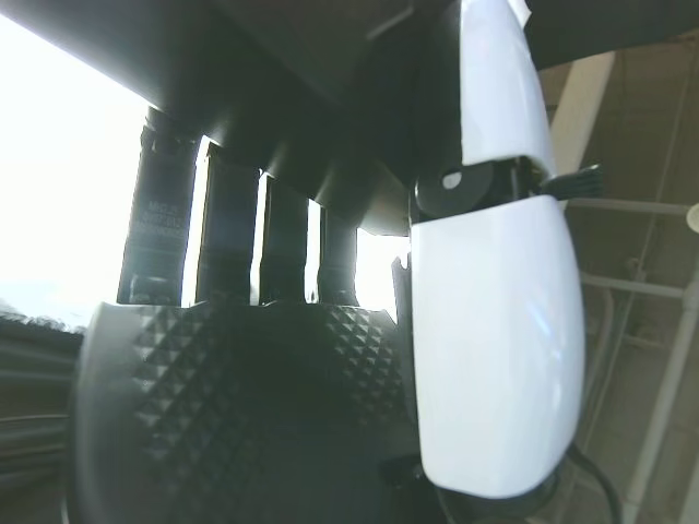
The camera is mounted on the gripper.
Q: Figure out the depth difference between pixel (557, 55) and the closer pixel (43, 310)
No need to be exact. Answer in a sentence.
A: Pixel (557, 55) sits 619 millimeters further back.
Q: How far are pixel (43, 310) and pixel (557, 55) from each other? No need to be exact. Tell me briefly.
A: roughly 1188 millimeters
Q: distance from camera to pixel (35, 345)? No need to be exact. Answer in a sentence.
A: I'd say 320 millimeters.
